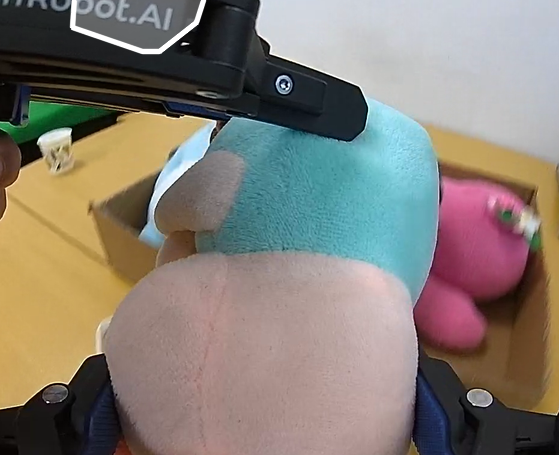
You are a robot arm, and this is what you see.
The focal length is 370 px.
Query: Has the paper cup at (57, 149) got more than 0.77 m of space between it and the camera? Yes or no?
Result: No
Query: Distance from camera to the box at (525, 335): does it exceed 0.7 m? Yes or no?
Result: No
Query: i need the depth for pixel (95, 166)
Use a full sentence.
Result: Along the camera's viewing axis, pixel (95, 166) is 0.669 m out.
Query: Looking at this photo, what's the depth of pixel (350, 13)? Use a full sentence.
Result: The camera sees pixel (350, 13) at a depth of 0.852 m.
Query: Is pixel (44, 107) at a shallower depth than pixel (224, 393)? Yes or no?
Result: No
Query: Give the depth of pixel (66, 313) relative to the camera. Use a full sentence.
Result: The camera depth at pixel (66, 313) is 0.355 m.
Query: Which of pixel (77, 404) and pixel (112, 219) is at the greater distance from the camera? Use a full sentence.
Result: Of pixel (77, 404) and pixel (112, 219), the one with the larger depth is pixel (112, 219).
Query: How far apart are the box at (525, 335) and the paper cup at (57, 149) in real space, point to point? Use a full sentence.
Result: From the box at (525, 335) to the paper cup at (57, 149) it is 0.772 m.
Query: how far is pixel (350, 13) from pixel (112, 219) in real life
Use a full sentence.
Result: From pixel (112, 219) to pixel (350, 13) it is 0.837 m.
